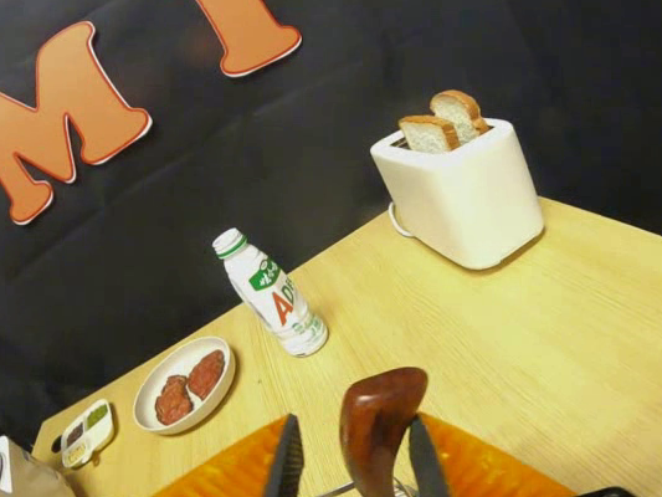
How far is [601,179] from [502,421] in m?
0.821

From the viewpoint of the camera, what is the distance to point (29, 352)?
0.731 metres

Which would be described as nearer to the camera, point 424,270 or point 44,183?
point 424,270

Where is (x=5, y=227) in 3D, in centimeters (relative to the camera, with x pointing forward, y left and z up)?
(62.1, 67.8, 4.5)

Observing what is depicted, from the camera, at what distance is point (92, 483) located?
430 mm

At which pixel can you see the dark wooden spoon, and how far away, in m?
[378, 435], 0.115 m

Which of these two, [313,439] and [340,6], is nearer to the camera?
[313,439]

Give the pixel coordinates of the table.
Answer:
(641, 348)

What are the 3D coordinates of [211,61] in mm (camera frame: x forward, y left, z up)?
(638, 223, 389)

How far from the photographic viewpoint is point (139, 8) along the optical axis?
0.552m

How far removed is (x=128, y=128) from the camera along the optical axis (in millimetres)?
640

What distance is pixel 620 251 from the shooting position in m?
0.337

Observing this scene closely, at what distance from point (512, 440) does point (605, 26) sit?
2.681 feet

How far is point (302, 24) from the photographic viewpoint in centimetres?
65.0

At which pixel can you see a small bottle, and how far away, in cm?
(275, 292), 45.2 cm

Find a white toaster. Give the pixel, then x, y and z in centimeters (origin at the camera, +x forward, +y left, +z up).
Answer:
(461, 186), at (37.8, -13.0, 6.9)

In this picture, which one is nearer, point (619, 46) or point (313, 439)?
point (313, 439)

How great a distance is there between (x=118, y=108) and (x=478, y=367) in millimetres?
730

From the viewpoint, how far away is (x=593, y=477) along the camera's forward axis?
0.587ft

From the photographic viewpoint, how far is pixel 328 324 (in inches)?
20.79

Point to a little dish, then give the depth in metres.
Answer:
[88,429], 0.558 metres

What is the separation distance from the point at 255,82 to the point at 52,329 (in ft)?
2.455
